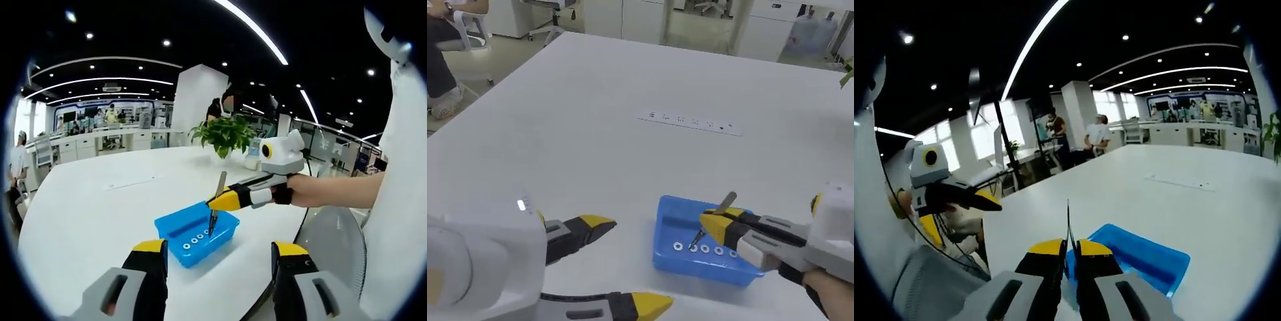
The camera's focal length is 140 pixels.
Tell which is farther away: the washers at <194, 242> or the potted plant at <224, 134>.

potted plant

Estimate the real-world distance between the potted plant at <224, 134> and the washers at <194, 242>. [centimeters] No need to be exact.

59

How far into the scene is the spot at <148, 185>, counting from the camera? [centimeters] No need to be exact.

52

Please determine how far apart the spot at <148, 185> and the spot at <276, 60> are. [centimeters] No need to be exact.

317

